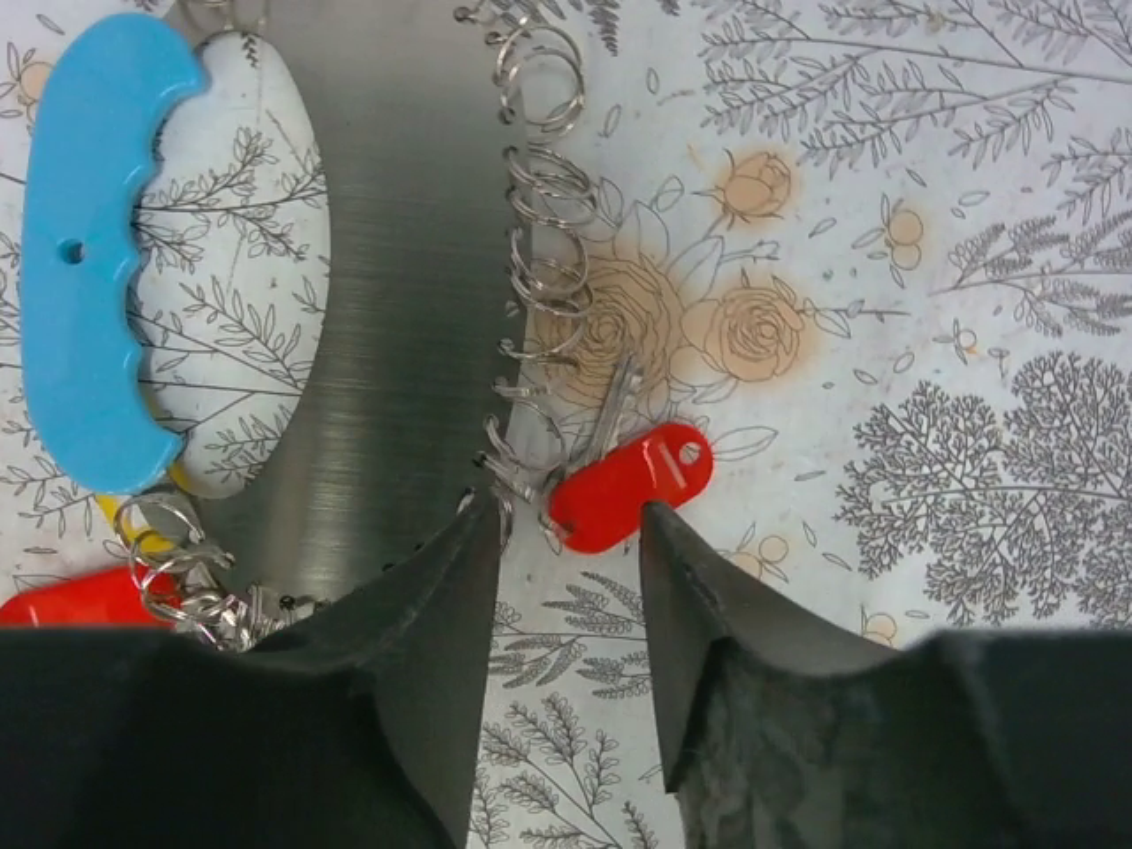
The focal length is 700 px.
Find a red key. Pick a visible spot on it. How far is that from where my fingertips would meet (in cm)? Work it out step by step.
Where the fingertips would meet: at (569, 519), depth ≈ 14.9 cm
Red key: at (665, 467), depth ≈ 18.8 cm
Ahead = object depth − fingertip depth = 18.8 − 14.9 = 3.9 cm
Right of the fingertips ≈ 2.6 cm
Down from the fingertips ≈ -0.9 cm
Distance = √(ahead² + right² + down²) = √(3.9² + 2.6² + (-0.9)²) = 4.8 cm
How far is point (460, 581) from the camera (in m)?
0.102
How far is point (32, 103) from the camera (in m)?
0.168
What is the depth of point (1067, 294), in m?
0.199
